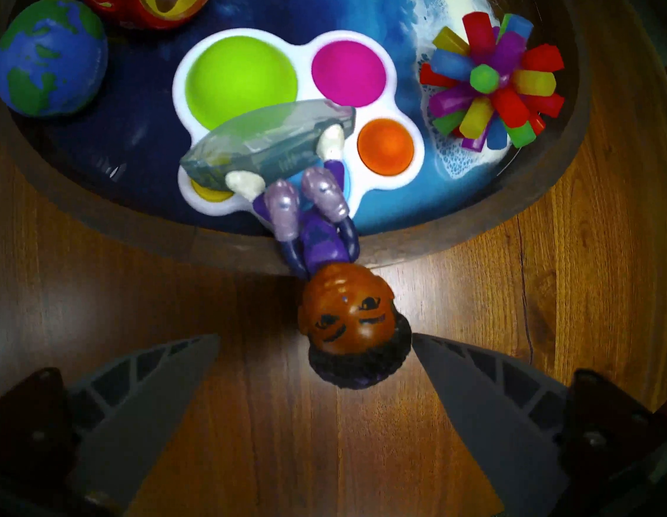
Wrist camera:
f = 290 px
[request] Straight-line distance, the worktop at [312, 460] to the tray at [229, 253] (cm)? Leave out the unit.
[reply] 14.5
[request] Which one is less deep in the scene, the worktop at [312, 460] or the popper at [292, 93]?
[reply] popper
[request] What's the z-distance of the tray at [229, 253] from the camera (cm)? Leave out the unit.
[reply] 11.3
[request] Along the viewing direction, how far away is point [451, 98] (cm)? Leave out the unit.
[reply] 13.3
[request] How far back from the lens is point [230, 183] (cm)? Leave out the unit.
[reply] 10.7
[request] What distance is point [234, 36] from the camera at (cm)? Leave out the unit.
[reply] 13.1
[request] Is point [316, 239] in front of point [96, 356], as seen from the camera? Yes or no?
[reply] yes
